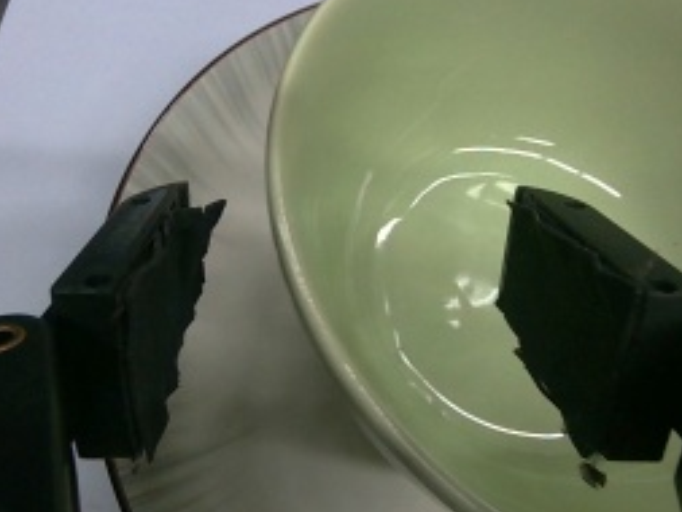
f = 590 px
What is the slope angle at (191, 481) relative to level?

43°

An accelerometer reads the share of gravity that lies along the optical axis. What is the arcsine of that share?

66°

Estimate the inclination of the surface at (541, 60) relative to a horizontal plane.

69°

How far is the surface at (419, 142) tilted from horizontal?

63°

